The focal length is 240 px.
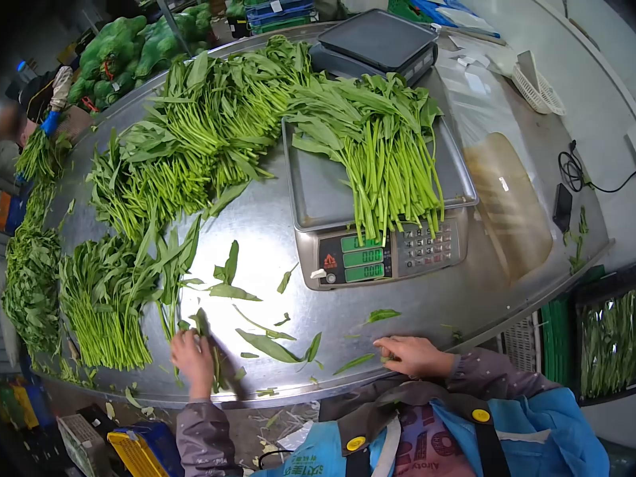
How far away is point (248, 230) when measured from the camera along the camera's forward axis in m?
0.52

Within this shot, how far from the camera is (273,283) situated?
48.5 cm

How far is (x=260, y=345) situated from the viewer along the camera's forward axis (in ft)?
1.49

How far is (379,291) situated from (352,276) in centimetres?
7.5

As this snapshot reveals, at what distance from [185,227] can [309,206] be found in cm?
32.9

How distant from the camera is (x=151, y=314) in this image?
0.47 metres

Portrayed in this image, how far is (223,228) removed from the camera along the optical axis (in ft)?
1.70

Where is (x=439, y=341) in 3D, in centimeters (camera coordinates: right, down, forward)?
(25.8, 22.2, 44.4)

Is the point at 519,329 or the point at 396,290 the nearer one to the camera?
the point at 396,290

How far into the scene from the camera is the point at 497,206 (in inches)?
19.18

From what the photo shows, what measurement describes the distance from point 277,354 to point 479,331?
438 mm

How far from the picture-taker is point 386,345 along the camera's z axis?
0.39 meters

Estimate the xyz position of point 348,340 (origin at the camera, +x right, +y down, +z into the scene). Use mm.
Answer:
(58, 202, 450)

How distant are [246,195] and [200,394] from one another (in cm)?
42.4

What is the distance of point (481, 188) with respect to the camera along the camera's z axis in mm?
512

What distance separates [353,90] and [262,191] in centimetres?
29.3

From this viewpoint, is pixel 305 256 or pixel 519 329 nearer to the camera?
pixel 305 256

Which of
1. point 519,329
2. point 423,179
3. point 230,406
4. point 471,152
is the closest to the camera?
point 423,179

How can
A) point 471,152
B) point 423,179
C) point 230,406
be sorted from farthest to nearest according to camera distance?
point 471,152
point 230,406
point 423,179

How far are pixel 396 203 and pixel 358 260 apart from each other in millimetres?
134

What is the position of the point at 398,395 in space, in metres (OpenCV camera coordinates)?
(0.090, 0.181, 0.226)

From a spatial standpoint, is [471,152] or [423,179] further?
[471,152]

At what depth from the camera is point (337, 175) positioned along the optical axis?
41.4 centimetres
